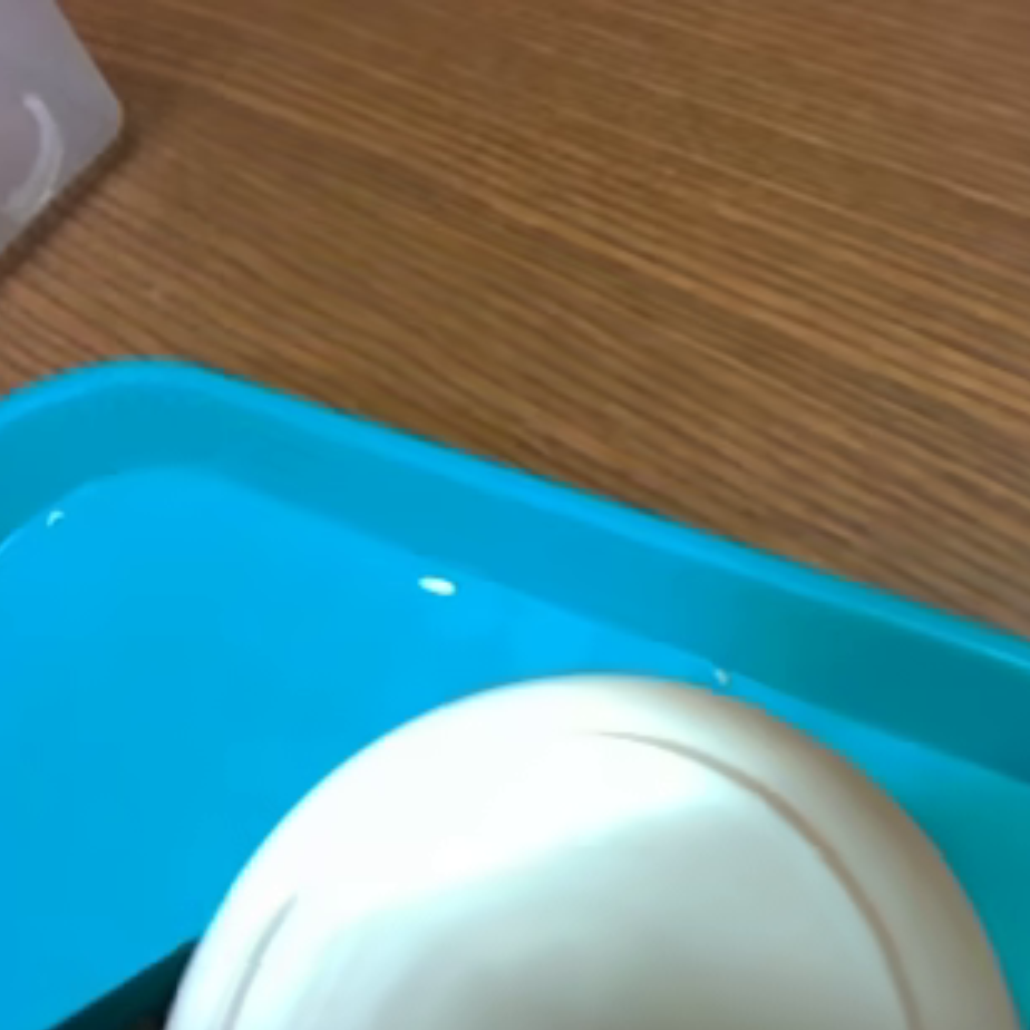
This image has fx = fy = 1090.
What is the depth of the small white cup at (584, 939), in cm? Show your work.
True size ≈ 5.2 cm
Edges: (205, 939), (984, 939)
Apparent size = 984 - 205 = 779 px
Distance = focal length × true size / apparent size = 1090 × 5.2 / 779 = 7.3 cm
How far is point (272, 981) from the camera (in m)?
0.07
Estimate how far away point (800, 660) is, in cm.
15.9
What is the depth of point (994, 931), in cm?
14.2
